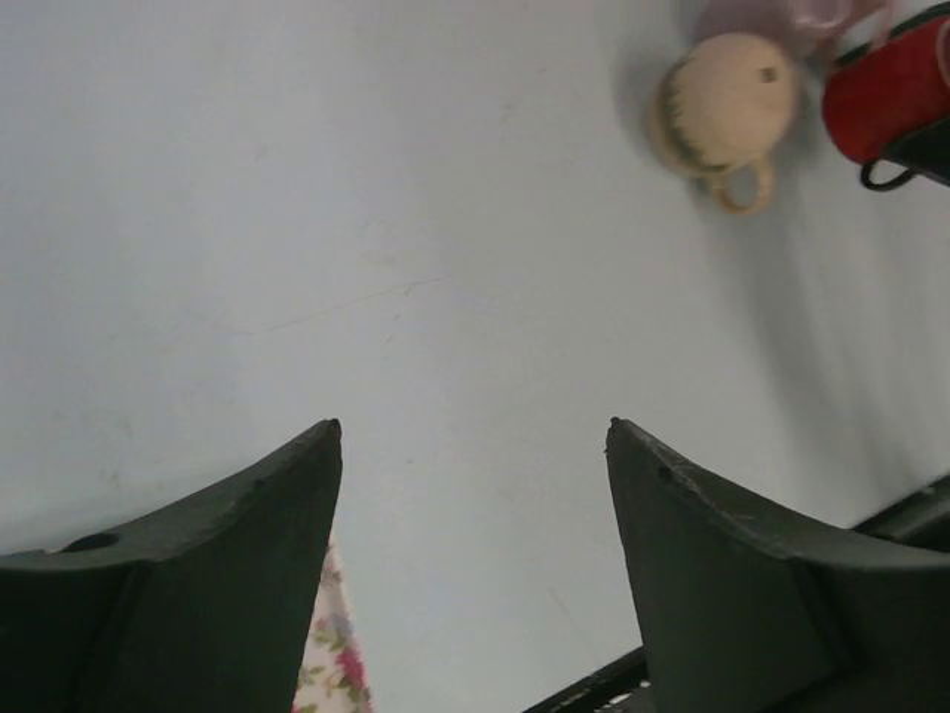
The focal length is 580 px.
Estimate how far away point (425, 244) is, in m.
0.401
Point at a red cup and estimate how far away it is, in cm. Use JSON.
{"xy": [892, 92], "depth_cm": 44.4}
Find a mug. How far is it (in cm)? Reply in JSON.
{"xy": [728, 100], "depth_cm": 41.4}
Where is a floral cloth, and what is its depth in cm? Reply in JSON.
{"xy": [331, 682], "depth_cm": 35.5}
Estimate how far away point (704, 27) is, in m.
0.509
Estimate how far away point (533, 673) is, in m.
0.409
